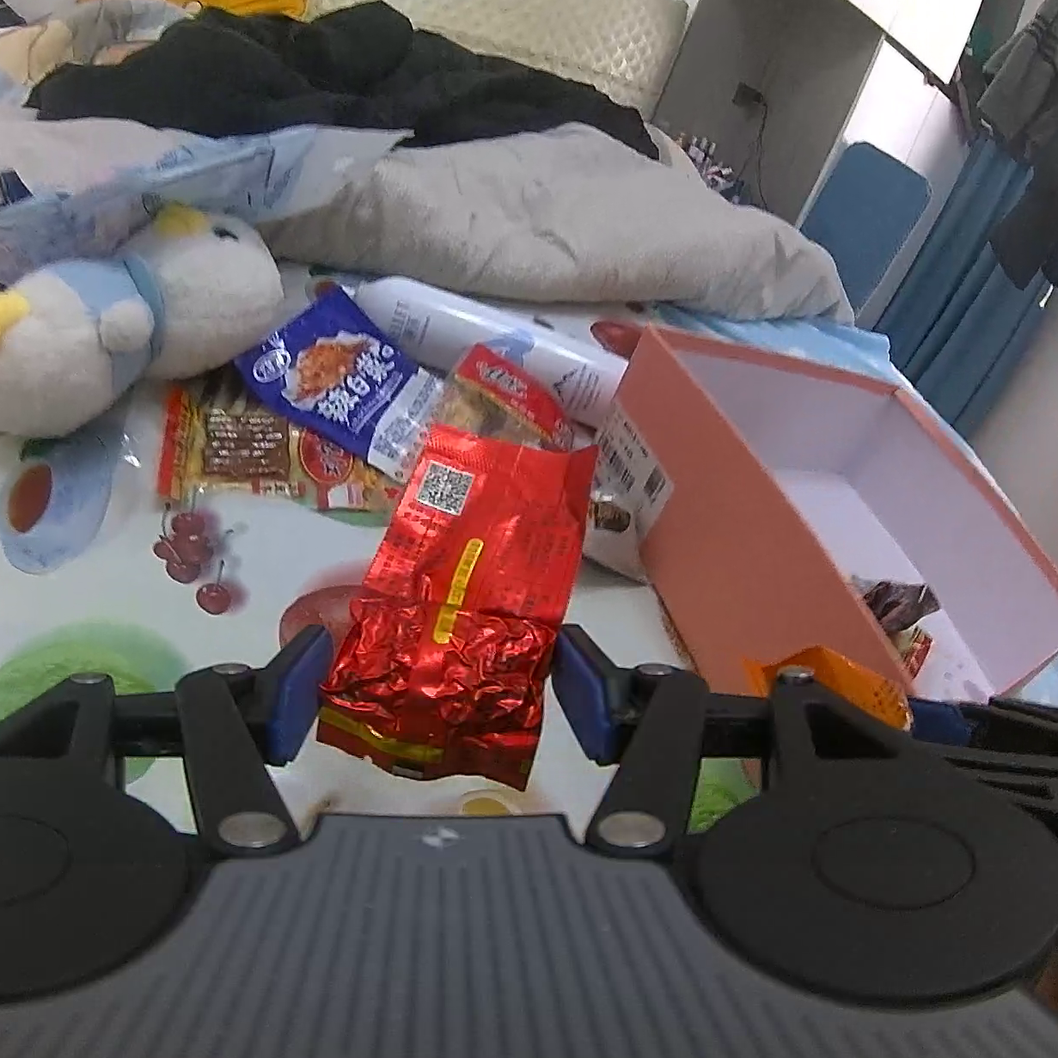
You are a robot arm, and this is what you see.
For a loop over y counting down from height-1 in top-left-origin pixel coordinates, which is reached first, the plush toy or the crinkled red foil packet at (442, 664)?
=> The crinkled red foil packet
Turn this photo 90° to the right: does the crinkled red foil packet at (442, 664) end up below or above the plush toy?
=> Below
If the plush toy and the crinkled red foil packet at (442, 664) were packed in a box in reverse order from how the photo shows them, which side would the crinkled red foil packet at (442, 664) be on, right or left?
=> Left
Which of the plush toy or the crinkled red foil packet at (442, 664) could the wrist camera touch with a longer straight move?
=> The plush toy
